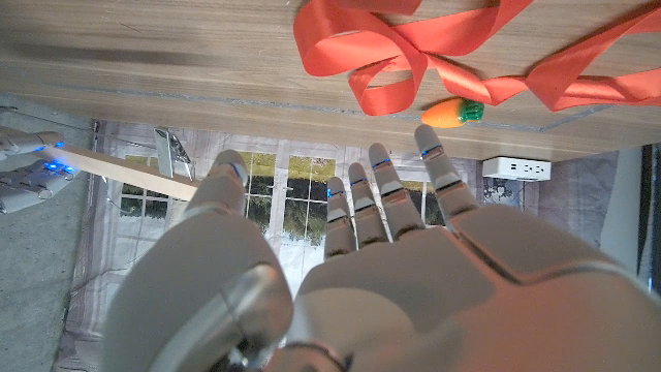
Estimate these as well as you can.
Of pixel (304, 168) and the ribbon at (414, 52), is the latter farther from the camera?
nope

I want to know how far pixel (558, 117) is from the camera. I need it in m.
Somewhere near 0.366 metres.

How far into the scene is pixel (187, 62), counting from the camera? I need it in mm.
Roughly 351 millimetres from the viewpoint.

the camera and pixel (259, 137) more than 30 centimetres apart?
yep

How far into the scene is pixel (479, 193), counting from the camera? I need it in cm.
The camera is 68.8 centimetres from pixel (479, 193).

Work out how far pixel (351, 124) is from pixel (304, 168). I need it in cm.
My estimate is 24.4 centimetres.

